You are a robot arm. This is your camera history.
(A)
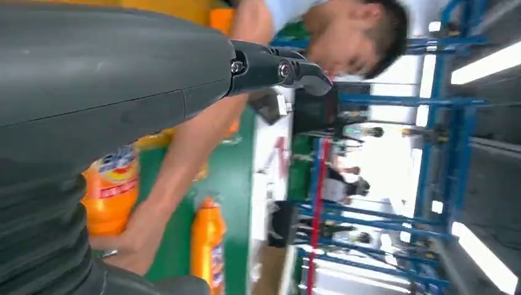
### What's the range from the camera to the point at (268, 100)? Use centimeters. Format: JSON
{"answer_cm": 71.6}

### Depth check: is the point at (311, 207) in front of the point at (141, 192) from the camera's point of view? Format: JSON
{"answer": false}

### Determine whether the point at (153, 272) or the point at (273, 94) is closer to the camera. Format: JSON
{"answer": "point at (153, 272)"}

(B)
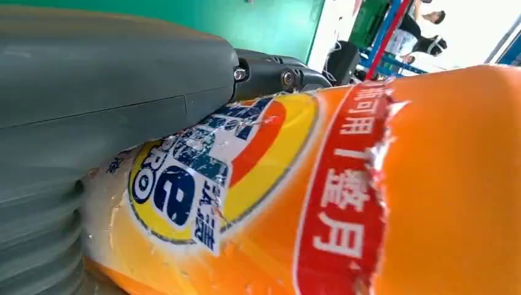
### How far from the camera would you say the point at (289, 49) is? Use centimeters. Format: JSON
{"answer_cm": 65.8}

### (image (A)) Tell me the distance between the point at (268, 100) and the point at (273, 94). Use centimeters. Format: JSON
{"answer_cm": 5.0}

